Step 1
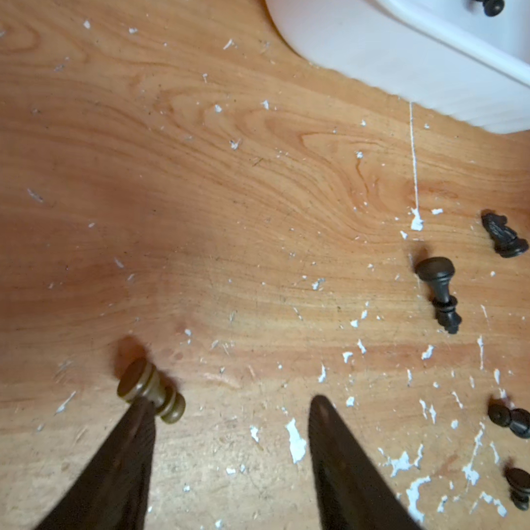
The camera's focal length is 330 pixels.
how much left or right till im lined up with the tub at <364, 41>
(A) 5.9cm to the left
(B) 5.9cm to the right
(B) 5.9cm to the right
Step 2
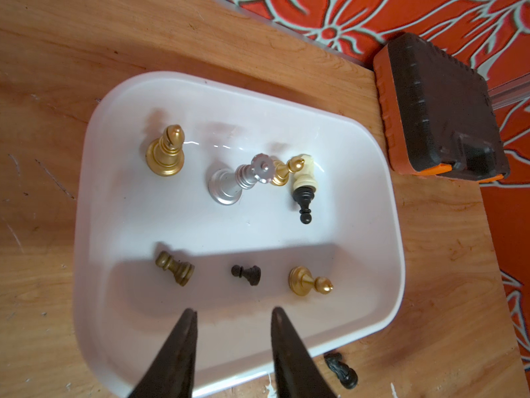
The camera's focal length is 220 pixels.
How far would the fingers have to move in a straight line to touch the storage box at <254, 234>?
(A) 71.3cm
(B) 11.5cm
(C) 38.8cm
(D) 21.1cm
(B) 11.5cm
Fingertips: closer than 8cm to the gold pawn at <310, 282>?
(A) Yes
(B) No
(B) No
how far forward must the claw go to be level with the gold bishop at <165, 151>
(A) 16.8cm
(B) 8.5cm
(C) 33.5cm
(B) 8.5cm
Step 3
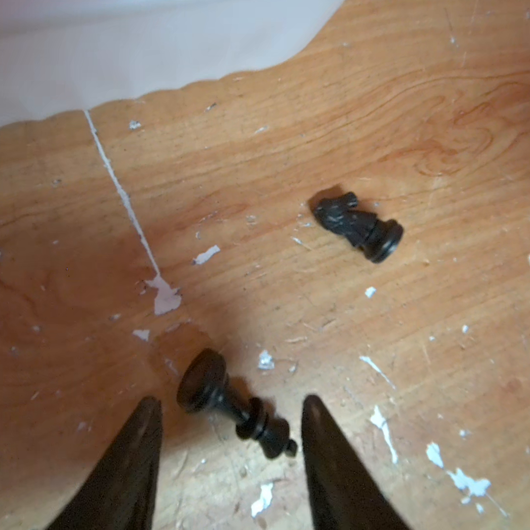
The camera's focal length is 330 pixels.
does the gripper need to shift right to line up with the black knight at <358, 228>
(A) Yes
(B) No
(A) Yes
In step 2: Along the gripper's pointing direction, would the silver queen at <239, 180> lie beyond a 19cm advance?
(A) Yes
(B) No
(B) No
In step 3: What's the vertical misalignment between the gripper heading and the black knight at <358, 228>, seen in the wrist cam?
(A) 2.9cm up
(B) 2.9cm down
(A) 2.9cm up
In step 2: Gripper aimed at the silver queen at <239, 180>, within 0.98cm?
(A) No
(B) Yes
(A) No
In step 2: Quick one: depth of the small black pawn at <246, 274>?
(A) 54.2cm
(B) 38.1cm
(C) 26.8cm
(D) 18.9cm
(D) 18.9cm
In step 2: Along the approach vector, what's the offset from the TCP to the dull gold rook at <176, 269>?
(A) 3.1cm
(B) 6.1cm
(B) 6.1cm
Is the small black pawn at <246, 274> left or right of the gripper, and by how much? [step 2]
1.2cm to the right
